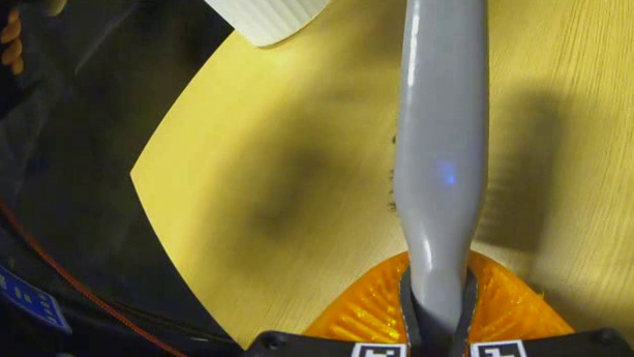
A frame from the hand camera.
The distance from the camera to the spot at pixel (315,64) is 31cm.
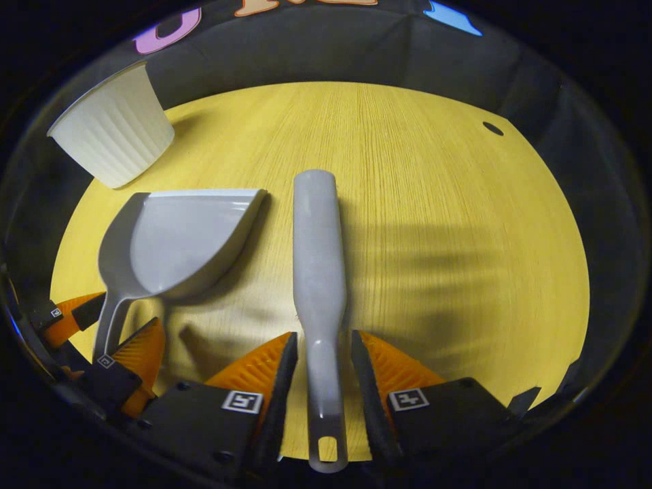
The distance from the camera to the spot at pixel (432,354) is 14cm.
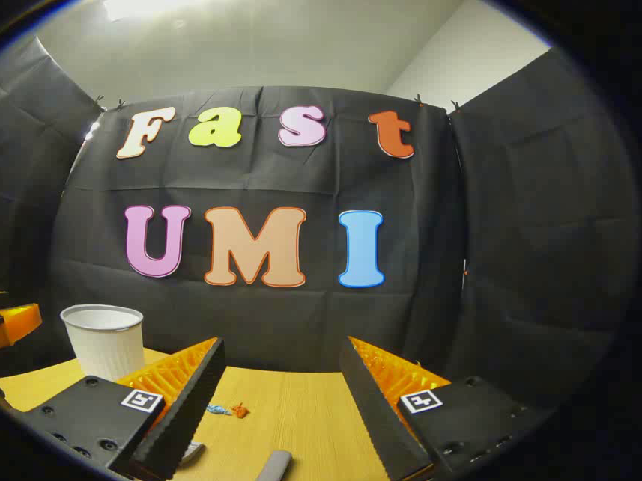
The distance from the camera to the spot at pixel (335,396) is 49cm.
